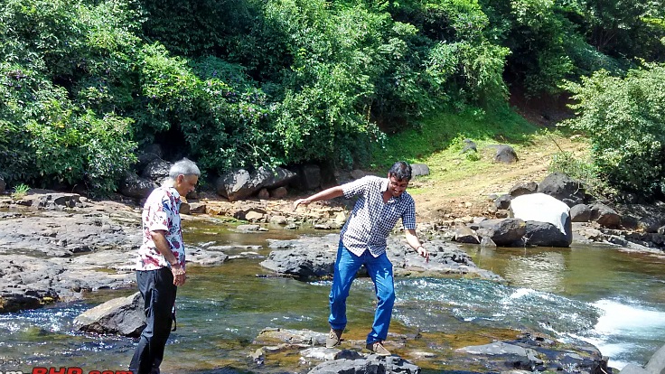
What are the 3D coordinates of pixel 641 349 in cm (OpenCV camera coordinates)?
(353, 185, 824)

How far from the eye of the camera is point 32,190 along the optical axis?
15.3m

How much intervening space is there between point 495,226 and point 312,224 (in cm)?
404

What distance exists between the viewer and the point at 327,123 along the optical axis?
19.7m

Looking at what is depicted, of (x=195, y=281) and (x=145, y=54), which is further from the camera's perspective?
(x=145, y=54)

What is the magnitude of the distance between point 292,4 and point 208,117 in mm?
5525

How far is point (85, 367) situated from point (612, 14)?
32.5 m

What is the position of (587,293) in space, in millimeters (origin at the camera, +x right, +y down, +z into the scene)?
(4016, 1671, 11357)

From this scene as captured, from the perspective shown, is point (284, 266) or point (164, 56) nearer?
point (284, 266)

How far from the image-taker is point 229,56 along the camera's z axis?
21277 mm

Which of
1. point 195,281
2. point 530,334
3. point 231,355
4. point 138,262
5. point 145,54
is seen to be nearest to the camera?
point 138,262

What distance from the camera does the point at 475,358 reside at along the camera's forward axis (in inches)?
274

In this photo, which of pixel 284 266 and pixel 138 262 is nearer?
pixel 138 262

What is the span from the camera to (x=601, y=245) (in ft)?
56.0

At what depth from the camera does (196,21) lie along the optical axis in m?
21.2

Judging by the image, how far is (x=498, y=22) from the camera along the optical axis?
28600mm

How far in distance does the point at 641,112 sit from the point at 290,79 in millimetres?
9617

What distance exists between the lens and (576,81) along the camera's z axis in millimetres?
30194

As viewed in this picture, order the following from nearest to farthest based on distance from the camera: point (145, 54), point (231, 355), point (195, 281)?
point (231, 355) → point (195, 281) → point (145, 54)

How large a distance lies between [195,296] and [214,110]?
10.7 m

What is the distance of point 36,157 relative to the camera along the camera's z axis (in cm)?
1559

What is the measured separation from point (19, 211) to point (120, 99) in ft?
17.6

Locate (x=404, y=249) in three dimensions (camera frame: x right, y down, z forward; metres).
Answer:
(1.25, 1.09, 12.50)
